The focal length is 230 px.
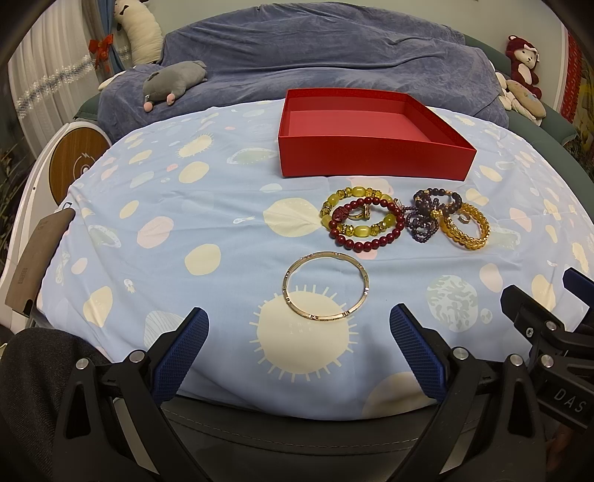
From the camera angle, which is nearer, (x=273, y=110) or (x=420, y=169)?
(x=420, y=169)

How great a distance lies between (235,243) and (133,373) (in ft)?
0.483

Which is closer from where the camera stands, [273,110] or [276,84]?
[273,110]

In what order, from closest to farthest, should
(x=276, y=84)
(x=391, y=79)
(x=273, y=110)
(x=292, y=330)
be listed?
(x=292, y=330), (x=273, y=110), (x=276, y=84), (x=391, y=79)

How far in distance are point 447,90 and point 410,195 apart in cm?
110.1

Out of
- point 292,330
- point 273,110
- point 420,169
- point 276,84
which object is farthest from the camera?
point 276,84

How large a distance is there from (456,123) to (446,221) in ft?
1.340

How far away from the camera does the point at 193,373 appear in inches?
4.88

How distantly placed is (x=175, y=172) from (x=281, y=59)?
1.173 m

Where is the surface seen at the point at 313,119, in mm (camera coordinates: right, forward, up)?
(28, 362, 215)

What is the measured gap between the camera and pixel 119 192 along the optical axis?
0.893 feet

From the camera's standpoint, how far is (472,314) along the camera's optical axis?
0.439ft

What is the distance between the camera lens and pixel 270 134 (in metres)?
0.331

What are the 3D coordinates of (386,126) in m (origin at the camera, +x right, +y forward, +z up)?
(0.152, 0.336, 0.196)

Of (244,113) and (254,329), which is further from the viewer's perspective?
(244,113)

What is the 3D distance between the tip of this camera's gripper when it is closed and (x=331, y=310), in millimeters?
34

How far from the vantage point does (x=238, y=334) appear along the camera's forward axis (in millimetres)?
142

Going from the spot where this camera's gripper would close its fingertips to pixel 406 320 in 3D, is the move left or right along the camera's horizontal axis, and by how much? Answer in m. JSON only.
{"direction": "right", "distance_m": 0.050}

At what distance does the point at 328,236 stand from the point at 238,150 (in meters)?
0.200

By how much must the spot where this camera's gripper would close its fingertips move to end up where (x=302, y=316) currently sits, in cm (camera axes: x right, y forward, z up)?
(0.3, 1.9, -1.7)

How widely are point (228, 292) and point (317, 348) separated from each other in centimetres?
7.7

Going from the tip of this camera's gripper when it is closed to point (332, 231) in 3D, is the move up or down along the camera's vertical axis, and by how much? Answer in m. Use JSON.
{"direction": "up", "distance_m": 0.042}

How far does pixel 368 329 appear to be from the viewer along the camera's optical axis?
139 millimetres

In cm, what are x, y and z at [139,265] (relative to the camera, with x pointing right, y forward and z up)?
(-15.3, 18.2, -2.4)

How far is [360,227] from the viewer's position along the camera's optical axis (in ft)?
0.624

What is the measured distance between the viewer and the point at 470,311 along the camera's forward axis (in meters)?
0.136

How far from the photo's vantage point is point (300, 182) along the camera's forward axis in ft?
0.795
